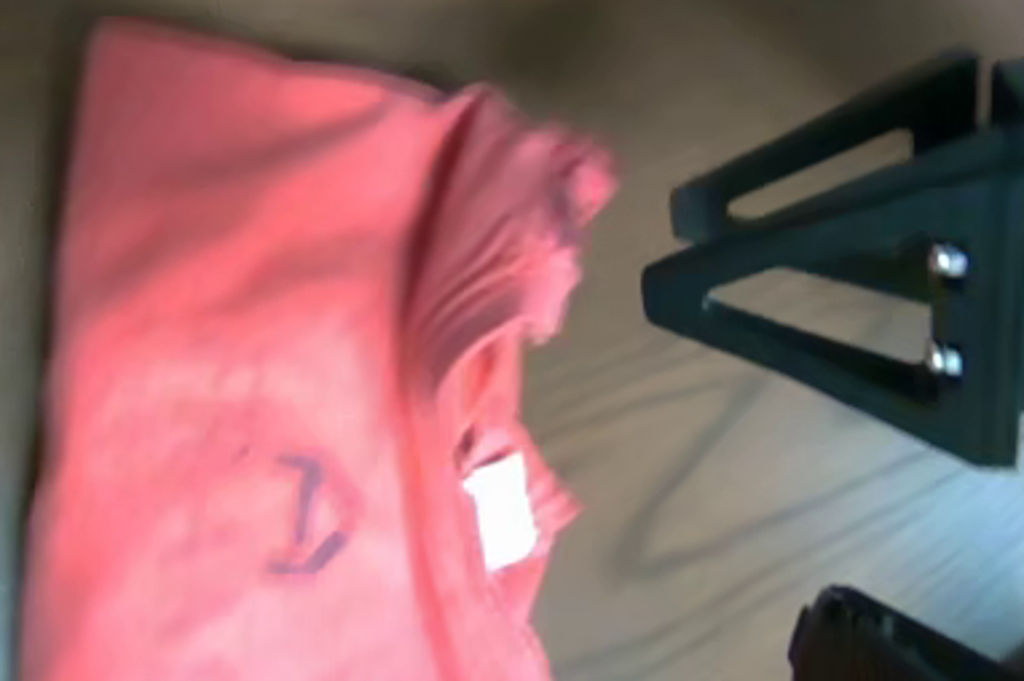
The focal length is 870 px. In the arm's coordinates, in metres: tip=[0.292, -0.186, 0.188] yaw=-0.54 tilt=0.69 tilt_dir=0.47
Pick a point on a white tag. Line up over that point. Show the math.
White tag: at (494, 483)
Spot straight below the gripper: (135, 503)
Gap right in the image ≈ 0.114 m
Gap up in the image ≈ 0.006 m
Image right, in the arm's axes = (cos(yaw), sin(yaw)) = (cos(-0.54), sin(-0.54)) = (0.858, -0.514)
Image up, in the arm's axes = (-sin(yaw), cos(yaw)) = (0.514, 0.858)
Move = gap right × image right + gap up × image up = 0.114 × (0.858, -0.514) + 0.006 × (0.514, 0.858) = (0.101, -0.053) m
Goal = tip + move = (0.292, -0.186) + (0.101, -0.053) = (0.393, -0.239) m
Length of the move = √(0.101² + (-0.053)²) = 0.114 m
Lined up before the move (within 0.02 m)? 0.114 ≥ 0.02, so no
